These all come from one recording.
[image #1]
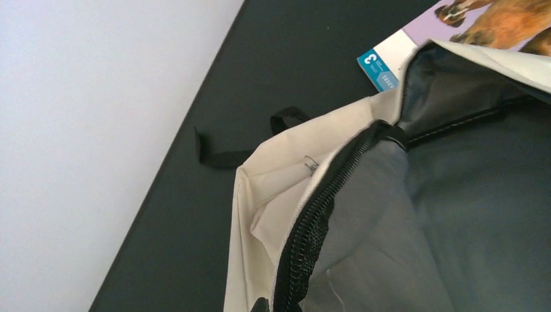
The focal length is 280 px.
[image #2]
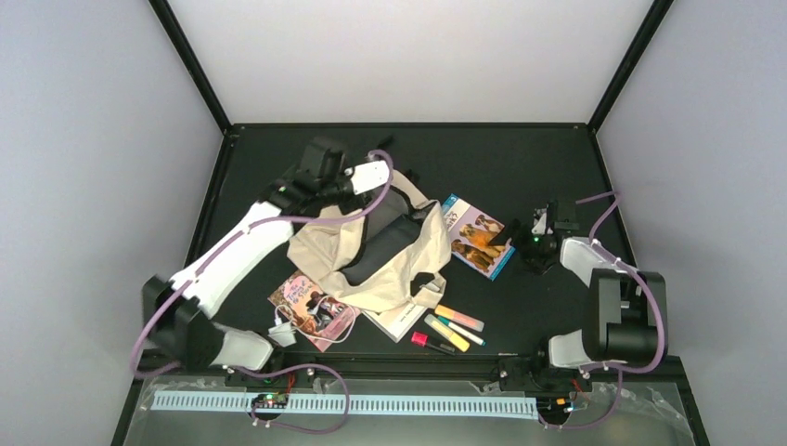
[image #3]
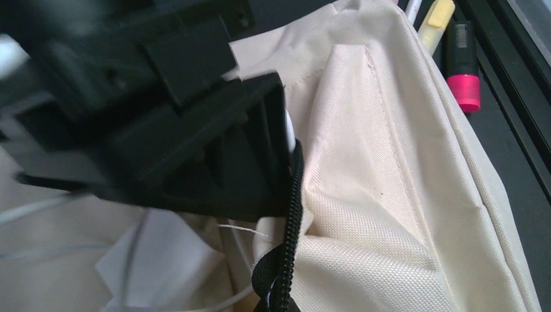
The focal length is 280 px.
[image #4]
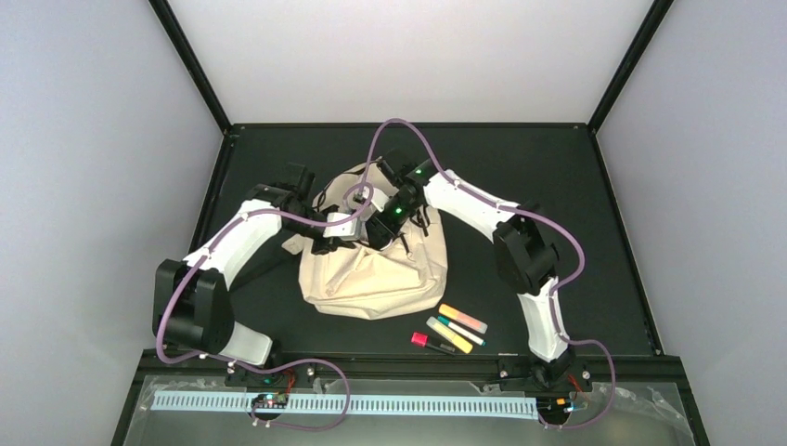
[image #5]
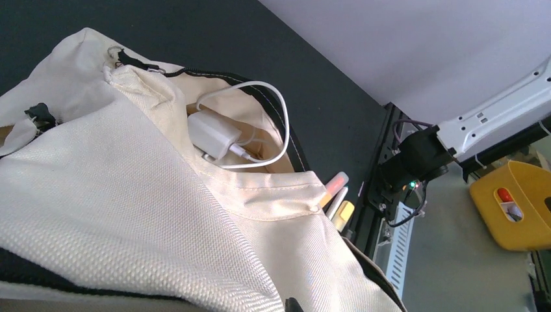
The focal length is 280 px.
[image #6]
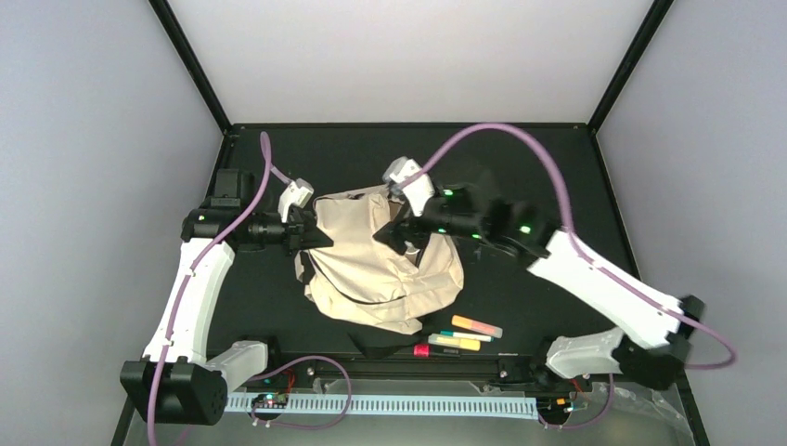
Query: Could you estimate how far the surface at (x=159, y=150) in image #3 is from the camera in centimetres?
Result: 6.8
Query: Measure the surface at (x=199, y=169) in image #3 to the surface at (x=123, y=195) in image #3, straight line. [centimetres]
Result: 2.6
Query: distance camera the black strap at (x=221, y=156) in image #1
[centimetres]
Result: 45.8
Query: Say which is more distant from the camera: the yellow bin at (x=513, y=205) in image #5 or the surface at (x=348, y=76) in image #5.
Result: surface at (x=348, y=76) in image #5
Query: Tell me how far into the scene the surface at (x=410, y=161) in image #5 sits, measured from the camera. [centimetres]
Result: 50.6
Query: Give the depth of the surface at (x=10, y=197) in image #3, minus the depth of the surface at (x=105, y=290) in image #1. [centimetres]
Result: -28.7
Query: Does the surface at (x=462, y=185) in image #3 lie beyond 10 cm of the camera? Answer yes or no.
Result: Yes.
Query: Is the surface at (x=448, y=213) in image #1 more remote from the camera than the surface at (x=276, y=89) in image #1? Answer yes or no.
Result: No.
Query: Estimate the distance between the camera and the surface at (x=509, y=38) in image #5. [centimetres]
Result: 61.1
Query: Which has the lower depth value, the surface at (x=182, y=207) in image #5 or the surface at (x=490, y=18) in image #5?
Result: surface at (x=182, y=207) in image #5
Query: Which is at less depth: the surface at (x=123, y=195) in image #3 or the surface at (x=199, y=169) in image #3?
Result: surface at (x=123, y=195) in image #3
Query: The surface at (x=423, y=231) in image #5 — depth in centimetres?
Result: 56.5
